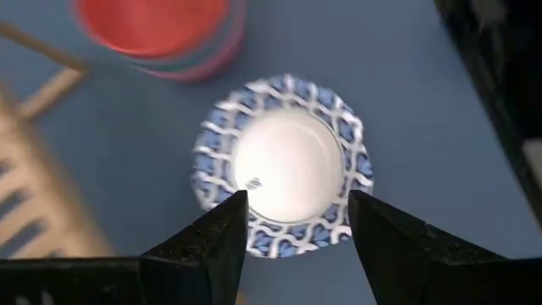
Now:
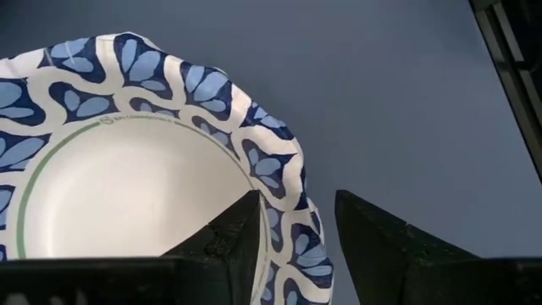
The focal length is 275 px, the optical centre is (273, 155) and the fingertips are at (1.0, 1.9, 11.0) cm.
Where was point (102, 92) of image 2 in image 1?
[278, 96]
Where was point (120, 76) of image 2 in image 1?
[291, 91]
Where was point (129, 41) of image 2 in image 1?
[296, 77]
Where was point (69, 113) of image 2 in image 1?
[266, 108]
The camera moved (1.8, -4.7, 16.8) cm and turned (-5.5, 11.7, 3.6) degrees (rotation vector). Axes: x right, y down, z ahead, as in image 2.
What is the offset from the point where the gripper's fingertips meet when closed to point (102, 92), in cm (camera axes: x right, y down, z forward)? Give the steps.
Same point in image 1: (278, 96)
Lens distortion: small
Corrected for the turn = (278, 96) rotated by (5.5, -11.7, -3.6) degrees = (216, 68)
Disparity in x = 216 − 102 = 114 px
Pixels from centre = 216 − 273 = -57 px
Depth = (focal length × move right − pixels from centre × move ahead) ÷ disparity = (275 × 1.8 − (-57) × 16.8) ÷ 114 = (495 − (-957.6)) ÷ 114 = 1452.6 ÷ 114 = 12.7 cm
Right of the camera = (x − centre x) × depth ÷ focal length = (102 − 273) × 12.7 ÷ 275 = -7.9 cm
Down from the camera = (y − centre y) × depth ÷ focal length = (92 − 155) × 12.7 ÷ 275 = -2.9 cm
Offset = (right, down, depth) − fingertips = (-7.9, -2.9, 12.7) − (1.0, 1.9, 11.0) = (-8.9, -4.8, 1.7) cm
Would the fingertips close on that exact spot? no
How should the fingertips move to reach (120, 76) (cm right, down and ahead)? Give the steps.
Same point in image 1: (291, 91)
Lens distortion: small
Corrected for the turn = (291, 91) rotated by (5.5, -11.7, -3.6) degrees = (229, 62)
Disparity in x = 229 − 120 = 109 px
Pixels from centre = 229 − 273 = -44 px
Depth = (focal length × move right − pixels from centre × move ahead) ÷ disparity = (275 × 1.8 − (-44) × 16.8) ÷ 109 = (495 − (-739.2)) ÷ 109 = 1234.2 ÷ 109 = 11.3 cm
Right of the camera = (x − centre x) × depth ÷ focal length = (120 − 273) × 11.3 ÷ 275 = -6.3 cm
Down from the camera = (y − centre y) × depth ÷ focal length = (76 − 155) × 11.3 ÷ 275 = -3.2 cm
Offset = (right, down, depth) − fingertips = (-6.3, -3.2, 11.3) − (1.0, 1.9, 11.0) = (-7.3, -5.1, 0.3) cm
Would the fingertips close on that exact spot? no
